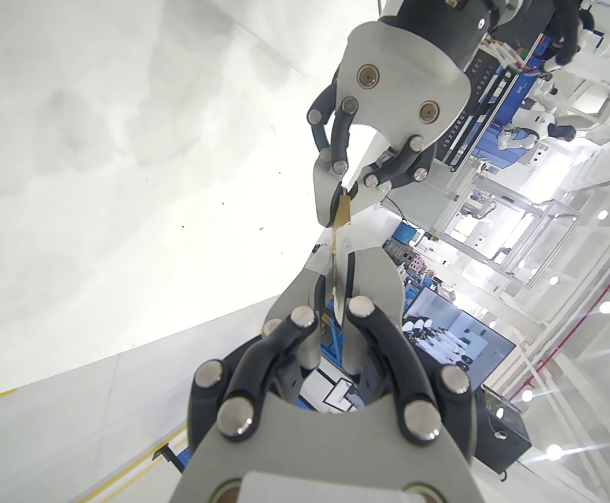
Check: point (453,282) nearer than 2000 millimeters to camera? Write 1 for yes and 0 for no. 0
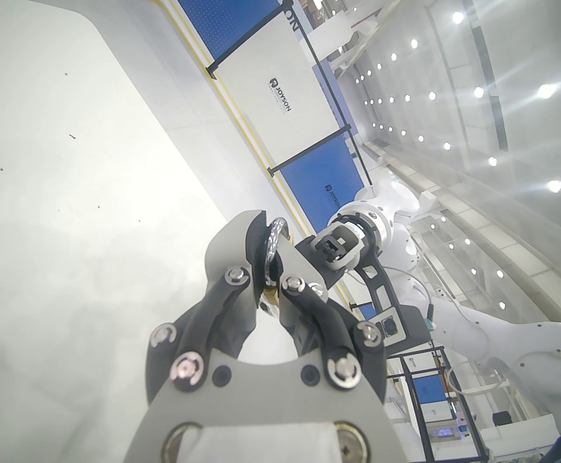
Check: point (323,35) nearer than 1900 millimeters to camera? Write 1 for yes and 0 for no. 0
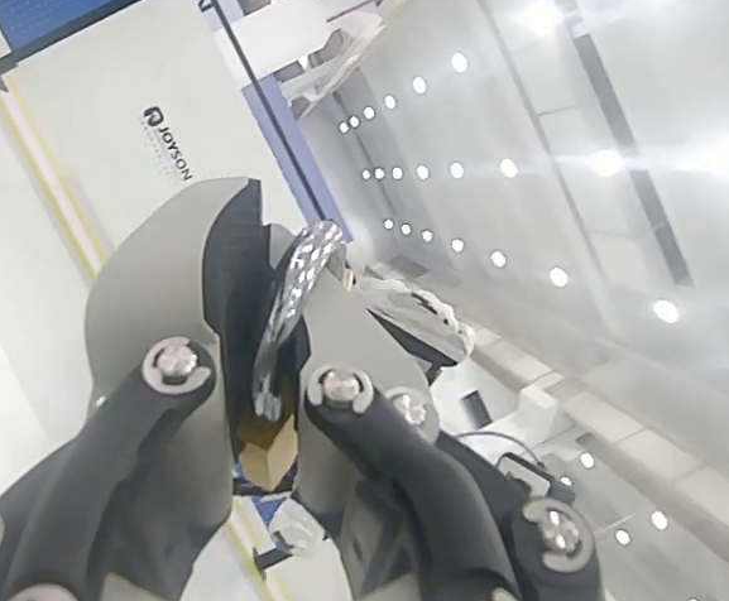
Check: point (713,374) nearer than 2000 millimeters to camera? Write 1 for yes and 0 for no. 0
